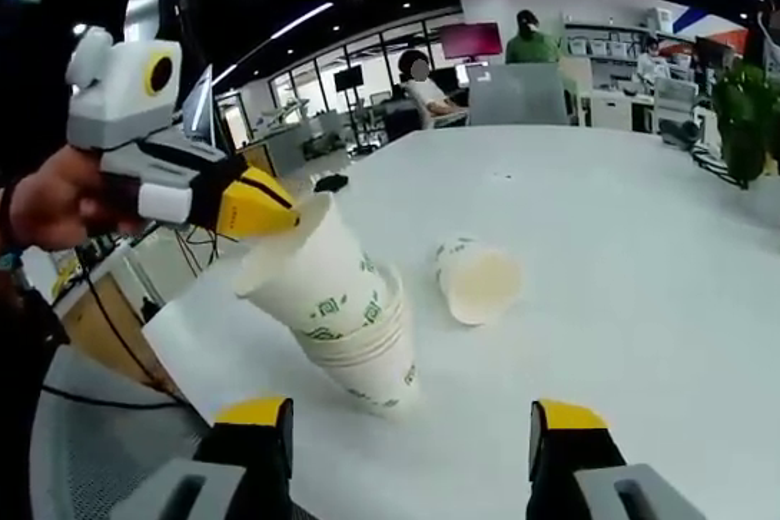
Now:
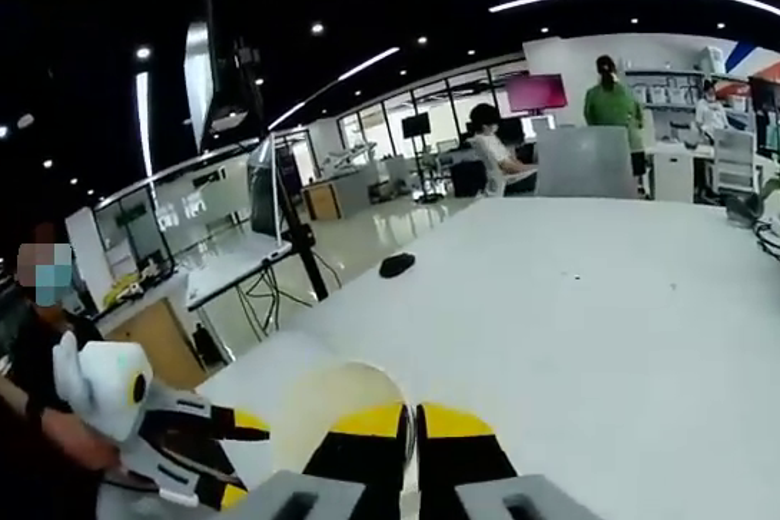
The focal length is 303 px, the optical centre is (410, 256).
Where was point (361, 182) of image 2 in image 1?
[294, 140]
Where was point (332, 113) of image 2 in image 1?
[264, 74]
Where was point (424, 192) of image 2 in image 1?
[358, 144]
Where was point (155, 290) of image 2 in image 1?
[99, 266]
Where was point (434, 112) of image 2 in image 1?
[367, 65]
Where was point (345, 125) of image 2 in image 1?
[277, 85]
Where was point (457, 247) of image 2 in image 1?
[389, 166]
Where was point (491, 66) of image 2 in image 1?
[427, 19]
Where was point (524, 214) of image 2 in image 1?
[456, 136]
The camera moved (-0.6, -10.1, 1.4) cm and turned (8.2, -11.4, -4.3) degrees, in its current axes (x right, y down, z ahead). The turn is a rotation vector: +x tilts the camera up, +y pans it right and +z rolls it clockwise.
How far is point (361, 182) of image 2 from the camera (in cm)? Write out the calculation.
Same point in image 1: (294, 140)
Lens distortion: too large to triangulate
Estimated depth ≈ 491.0 cm
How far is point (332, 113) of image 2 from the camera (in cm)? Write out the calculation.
Same point in image 1: (264, 74)
Lens distortion: too large to triangulate
Estimated depth ≈ 536.4 cm
